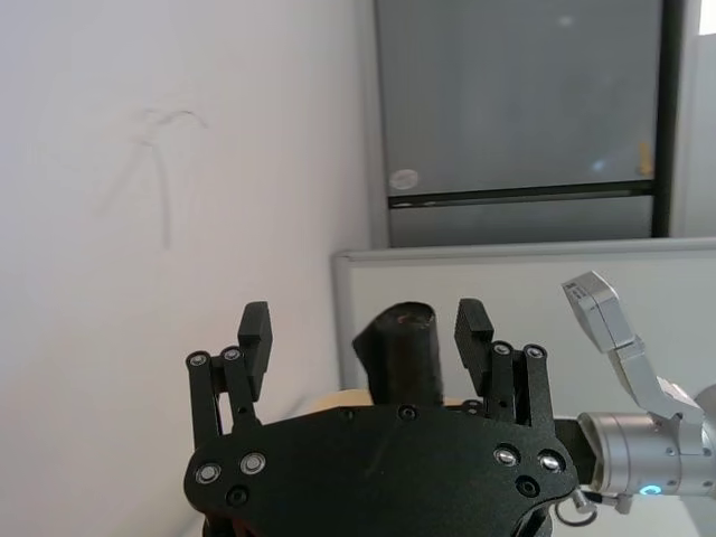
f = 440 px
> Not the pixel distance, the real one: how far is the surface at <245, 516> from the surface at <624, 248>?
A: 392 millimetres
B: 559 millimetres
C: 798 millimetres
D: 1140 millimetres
C
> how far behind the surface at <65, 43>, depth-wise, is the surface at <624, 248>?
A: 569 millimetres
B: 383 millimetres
B
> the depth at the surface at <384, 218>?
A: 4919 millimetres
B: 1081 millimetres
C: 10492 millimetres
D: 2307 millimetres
B
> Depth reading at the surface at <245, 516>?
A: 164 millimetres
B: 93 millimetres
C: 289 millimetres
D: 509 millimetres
B
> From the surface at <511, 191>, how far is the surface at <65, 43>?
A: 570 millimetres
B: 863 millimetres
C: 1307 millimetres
B
